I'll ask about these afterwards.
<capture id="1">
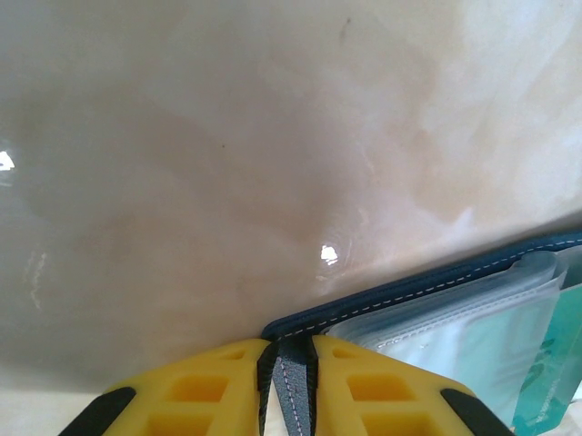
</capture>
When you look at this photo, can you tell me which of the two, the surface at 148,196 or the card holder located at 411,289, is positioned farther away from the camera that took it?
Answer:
card holder located at 411,289
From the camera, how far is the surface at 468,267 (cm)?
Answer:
9.5
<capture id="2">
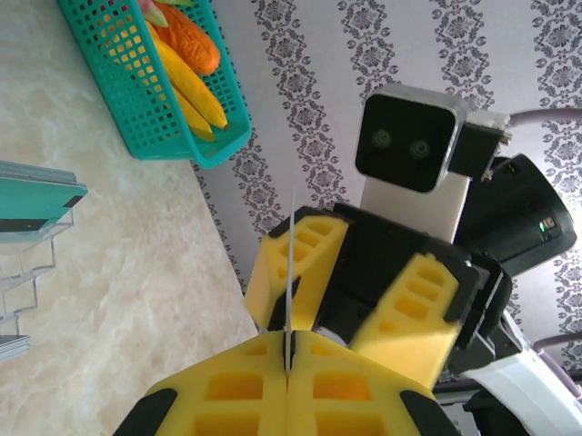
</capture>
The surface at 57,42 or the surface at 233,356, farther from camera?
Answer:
surface at 57,42
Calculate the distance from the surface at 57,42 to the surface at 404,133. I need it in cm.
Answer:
41.6
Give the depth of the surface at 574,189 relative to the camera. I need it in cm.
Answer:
58.6
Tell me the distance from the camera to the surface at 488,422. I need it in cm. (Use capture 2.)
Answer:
41.4
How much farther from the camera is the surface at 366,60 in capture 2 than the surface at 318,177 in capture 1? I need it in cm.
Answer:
52.3
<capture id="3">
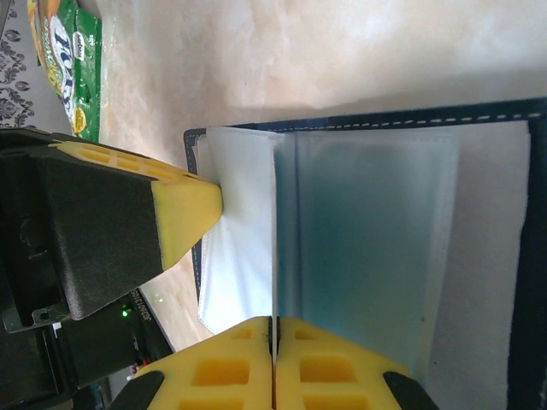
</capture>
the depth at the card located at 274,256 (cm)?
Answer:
11.4
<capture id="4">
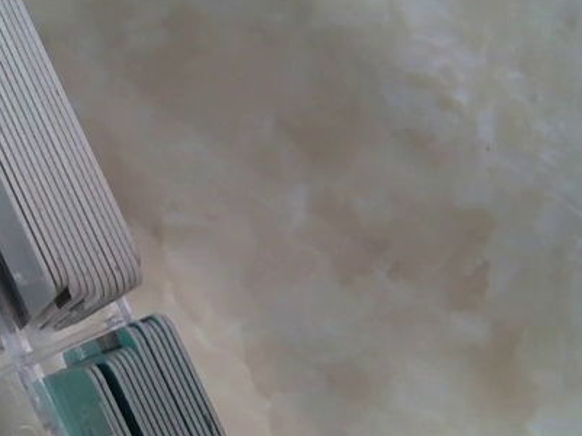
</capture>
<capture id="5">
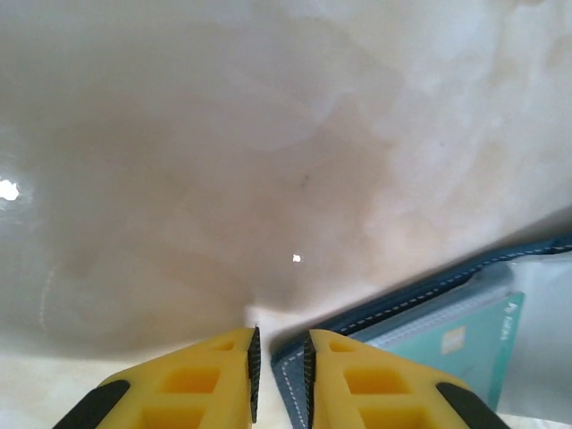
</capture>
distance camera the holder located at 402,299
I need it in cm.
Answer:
11.0
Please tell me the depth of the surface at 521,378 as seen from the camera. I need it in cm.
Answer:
13.9
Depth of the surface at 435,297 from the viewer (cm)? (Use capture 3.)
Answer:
8.4
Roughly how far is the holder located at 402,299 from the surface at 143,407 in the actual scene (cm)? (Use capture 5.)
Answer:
8.1
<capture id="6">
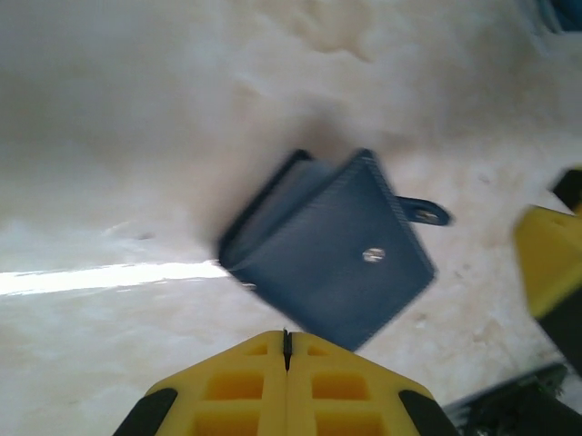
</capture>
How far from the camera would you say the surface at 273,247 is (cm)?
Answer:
15.2
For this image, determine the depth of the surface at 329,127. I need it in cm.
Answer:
17.7
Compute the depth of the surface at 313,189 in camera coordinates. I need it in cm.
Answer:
15.3
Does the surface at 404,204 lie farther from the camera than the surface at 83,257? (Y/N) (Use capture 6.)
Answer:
Y.
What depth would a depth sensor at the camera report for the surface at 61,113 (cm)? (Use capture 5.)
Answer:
6.0
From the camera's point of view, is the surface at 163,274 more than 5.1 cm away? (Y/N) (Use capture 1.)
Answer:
Y.
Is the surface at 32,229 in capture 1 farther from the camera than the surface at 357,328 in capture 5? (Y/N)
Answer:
N.
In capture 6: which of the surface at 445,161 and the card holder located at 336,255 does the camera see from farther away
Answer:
surface at 445,161
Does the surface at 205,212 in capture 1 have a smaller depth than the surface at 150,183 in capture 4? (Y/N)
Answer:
Y.
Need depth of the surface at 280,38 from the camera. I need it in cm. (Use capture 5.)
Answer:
6.6
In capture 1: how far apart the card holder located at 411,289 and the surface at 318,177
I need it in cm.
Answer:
4.2
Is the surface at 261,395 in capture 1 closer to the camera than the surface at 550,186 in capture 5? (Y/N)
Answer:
Y.
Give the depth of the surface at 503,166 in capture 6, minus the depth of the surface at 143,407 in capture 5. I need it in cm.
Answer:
20.5
